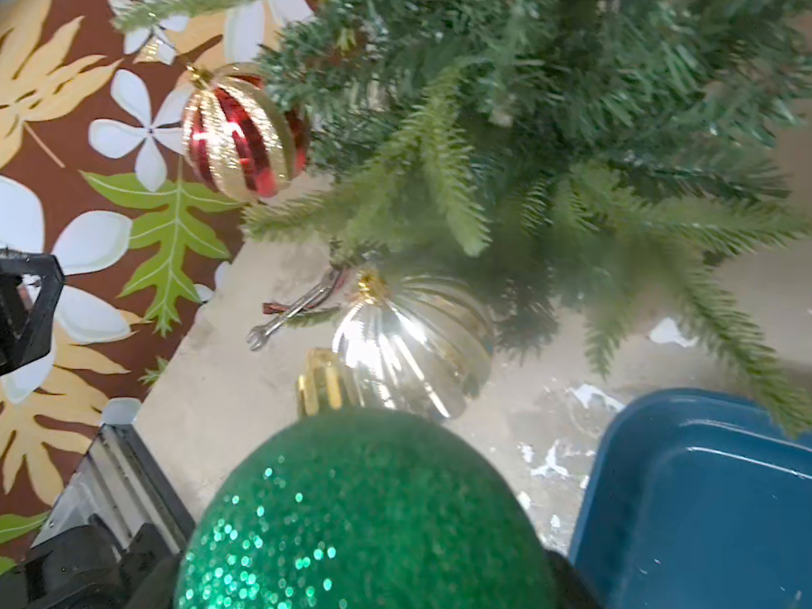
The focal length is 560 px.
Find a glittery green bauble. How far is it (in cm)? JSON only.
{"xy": [366, 593], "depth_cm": 6.7}
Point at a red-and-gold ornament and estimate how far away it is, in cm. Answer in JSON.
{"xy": [244, 135], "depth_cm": 30.5}
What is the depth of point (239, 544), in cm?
7.4
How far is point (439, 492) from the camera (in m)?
0.07
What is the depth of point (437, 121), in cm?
23.7
